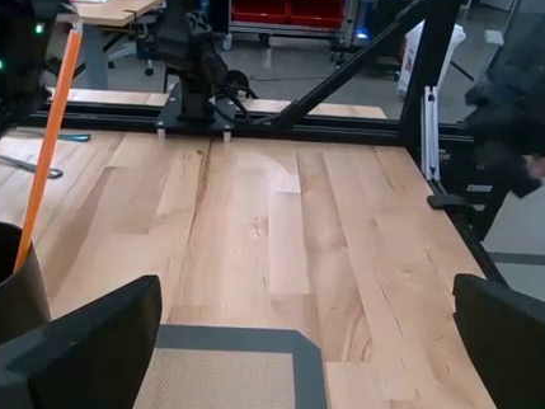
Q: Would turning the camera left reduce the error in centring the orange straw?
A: yes
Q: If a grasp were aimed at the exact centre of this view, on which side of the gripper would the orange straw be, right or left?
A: left
